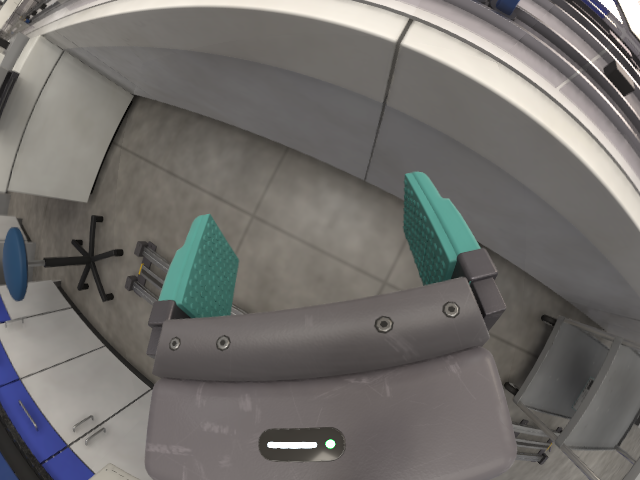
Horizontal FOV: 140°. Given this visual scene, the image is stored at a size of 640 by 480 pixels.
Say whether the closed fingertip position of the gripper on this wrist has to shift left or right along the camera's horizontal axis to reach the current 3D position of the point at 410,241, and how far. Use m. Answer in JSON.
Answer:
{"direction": "right", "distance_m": 0.049}

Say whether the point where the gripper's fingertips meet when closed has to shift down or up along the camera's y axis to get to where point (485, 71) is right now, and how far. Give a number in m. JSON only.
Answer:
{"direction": "up", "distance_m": 0.195}

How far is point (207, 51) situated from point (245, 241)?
765 millimetres

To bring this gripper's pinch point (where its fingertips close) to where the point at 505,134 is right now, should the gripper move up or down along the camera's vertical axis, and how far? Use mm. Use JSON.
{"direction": "up", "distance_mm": 141}

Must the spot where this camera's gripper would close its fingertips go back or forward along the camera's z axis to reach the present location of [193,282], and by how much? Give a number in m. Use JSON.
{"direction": "back", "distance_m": 0.034}

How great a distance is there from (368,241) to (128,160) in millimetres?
1353

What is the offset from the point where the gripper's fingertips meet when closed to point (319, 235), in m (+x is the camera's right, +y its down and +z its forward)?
(0.002, -0.008, 0.904)

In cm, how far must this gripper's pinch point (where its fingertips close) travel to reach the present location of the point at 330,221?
90.4

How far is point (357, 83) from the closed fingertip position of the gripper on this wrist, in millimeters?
349

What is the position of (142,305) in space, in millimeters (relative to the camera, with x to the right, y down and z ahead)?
(-932, 344, 1128)

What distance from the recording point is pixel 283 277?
41.28 inches

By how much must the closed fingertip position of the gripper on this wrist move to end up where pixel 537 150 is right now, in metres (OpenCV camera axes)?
(0.313, -0.118, 0.135)

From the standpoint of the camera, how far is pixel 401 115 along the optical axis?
413 millimetres

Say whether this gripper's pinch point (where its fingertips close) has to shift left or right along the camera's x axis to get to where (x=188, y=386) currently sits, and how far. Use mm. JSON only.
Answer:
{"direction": "left", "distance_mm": 31}

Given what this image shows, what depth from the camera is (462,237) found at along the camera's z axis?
0.264 ft

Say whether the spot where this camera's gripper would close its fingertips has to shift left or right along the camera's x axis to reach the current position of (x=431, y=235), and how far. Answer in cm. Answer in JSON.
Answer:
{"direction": "right", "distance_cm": 4.5}

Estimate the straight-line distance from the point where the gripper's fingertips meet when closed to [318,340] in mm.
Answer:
78

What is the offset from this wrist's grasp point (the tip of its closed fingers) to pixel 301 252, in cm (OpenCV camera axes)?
(-6.9, 5.9, 91.1)

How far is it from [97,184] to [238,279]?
1.153 meters

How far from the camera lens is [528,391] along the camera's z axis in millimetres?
777
